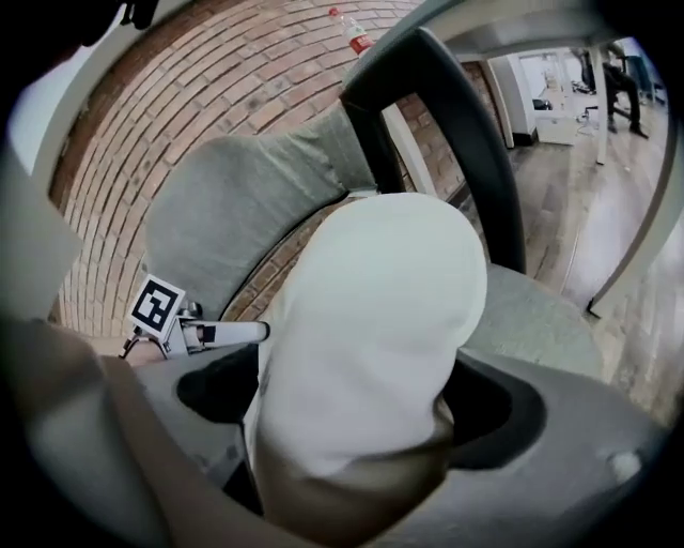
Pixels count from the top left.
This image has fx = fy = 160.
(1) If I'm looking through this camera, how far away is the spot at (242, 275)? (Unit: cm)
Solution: Around 29.6 cm
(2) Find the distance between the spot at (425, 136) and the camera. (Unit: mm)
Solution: Around 522 mm
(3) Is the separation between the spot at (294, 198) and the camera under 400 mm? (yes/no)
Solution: Yes
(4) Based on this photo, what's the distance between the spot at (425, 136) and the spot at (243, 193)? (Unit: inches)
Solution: Around 28.7 in
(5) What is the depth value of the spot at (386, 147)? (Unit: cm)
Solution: Around 14.0 cm
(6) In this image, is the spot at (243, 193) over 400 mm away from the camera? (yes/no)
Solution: No
